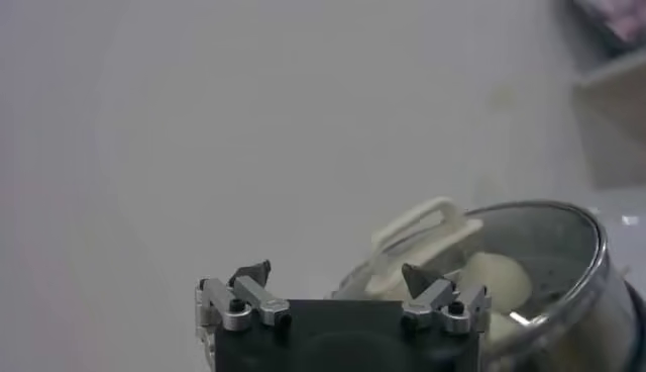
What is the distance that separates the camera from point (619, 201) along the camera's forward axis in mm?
822

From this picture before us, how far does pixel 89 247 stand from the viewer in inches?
23.42

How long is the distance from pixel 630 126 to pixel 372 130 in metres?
0.693

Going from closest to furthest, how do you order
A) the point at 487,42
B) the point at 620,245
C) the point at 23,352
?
the point at 23,352 < the point at 620,245 < the point at 487,42

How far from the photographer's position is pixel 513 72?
78.0 centimetres

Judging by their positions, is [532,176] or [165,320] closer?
[165,320]

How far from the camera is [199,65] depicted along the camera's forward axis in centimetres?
62.4

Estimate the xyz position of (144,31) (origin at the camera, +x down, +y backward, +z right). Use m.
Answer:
(-0.291, -0.604, -0.326)

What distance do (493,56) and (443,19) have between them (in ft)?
0.483

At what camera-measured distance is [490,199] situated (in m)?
0.748

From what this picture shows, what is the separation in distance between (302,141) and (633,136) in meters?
0.853

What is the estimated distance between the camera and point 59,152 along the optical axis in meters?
0.584

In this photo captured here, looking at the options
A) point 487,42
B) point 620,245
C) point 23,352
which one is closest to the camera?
point 23,352

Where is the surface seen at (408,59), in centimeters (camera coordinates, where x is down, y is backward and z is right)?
(-28.5, -71.8, 18.4)

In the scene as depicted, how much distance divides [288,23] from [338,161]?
290 millimetres

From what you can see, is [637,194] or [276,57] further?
[637,194]

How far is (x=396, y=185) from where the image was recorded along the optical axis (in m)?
0.706

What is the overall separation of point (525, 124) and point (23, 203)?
3.394 feet

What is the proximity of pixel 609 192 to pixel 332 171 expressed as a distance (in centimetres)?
70.4

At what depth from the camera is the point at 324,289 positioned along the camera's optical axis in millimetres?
672

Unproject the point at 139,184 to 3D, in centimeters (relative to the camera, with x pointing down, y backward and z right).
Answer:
(-1.3, -60.9, -33.7)

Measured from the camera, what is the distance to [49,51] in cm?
57.4

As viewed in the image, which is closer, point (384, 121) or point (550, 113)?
point (384, 121)
